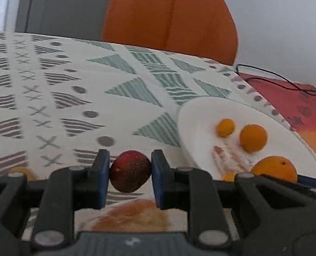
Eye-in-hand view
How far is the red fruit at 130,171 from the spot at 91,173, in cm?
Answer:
2.8 cm
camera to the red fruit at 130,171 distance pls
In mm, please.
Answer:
The depth is 133 mm.
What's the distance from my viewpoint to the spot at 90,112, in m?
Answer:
Close to 0.316 m.
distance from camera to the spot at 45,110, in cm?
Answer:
Approximately 28.5 cm.
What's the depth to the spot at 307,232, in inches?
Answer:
Estimated at 2.4 in.
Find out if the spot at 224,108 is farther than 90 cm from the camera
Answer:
no
